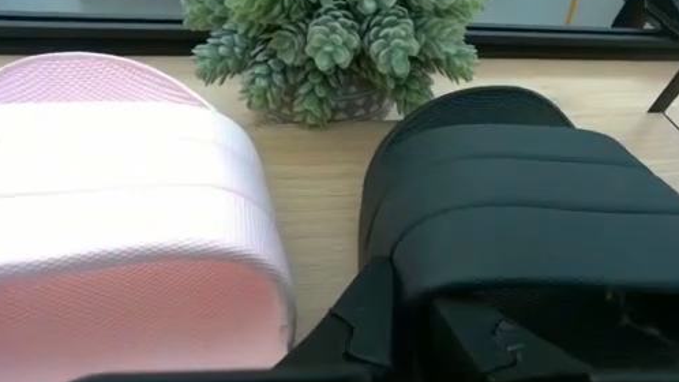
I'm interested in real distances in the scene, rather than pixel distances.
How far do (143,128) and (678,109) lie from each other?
36.7 centimetres

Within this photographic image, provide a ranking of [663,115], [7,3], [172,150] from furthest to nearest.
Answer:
[7,3] > [663,115] > [172,150]

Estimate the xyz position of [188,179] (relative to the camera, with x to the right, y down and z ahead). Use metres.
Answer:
(-0.037, -0.003, 0.110)

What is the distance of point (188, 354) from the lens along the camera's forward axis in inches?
4.22

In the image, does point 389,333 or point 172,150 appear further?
point 172,150

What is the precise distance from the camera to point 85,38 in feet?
0.988

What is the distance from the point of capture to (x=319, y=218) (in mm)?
171

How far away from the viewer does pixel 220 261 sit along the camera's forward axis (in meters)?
0.099

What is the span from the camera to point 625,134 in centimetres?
28.6

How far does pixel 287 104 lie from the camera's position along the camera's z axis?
20.5cm

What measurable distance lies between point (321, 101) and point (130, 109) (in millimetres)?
88

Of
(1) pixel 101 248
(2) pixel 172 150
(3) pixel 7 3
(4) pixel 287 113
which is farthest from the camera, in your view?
(3) pixel 7 3

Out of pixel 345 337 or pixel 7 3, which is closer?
pixel 345 337

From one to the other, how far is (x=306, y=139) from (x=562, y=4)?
9.466ft

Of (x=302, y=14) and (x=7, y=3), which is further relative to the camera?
(x=7, y=3)

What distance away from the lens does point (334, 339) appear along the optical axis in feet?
0.219

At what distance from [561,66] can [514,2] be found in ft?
8.224

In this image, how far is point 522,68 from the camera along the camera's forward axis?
13.29 inches

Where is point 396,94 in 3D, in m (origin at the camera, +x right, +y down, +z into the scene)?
(0.026, -0.044, 0.205)

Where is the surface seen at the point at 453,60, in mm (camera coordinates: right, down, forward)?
(51, -58, 195)

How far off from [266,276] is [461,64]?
0.461ft

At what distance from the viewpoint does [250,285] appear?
0.104 m
